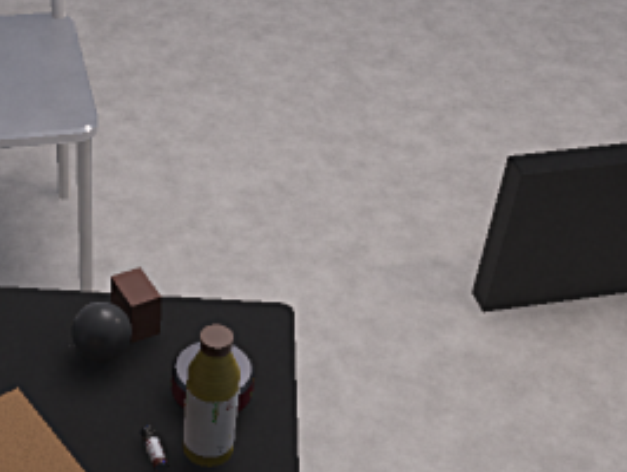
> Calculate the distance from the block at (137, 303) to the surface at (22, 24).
Approximately 1.32 m.
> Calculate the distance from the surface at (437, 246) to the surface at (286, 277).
Approximately 0.36 m.
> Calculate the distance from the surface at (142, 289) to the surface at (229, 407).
Approximately 0.21 m.
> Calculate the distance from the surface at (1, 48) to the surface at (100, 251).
Approximately 0.50 m.
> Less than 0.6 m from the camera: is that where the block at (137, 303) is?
Nope.
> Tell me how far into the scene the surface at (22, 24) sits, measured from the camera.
Approximately 2.45 m.
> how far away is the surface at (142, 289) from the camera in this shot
Approximately 1.32 m.
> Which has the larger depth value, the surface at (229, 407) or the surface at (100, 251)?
The surface at (100, 251).
